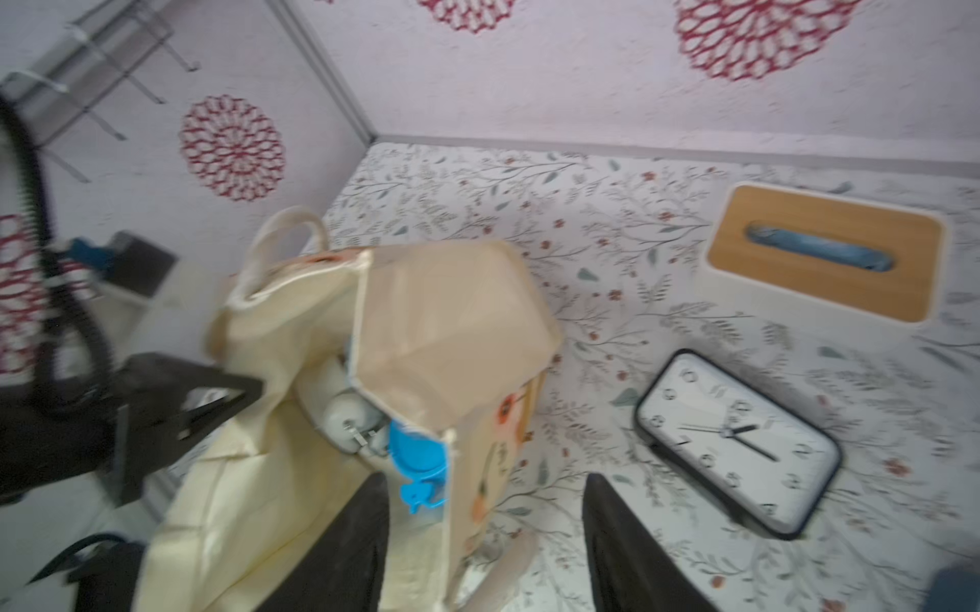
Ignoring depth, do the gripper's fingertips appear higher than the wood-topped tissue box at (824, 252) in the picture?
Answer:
no
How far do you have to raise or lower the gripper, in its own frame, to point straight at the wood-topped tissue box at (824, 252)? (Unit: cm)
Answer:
2.5cm down
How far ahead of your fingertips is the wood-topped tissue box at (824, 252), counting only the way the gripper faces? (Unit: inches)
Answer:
10.5in
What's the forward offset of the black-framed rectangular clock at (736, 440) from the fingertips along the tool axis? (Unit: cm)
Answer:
16.9cm
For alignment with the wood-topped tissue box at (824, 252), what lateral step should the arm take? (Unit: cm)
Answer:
33.7cm to the right
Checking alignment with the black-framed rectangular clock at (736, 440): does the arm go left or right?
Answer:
right
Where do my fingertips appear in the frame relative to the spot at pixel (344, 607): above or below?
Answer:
above
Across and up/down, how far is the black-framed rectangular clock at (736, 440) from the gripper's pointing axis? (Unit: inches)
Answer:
9.1in to the right / 6.4in down
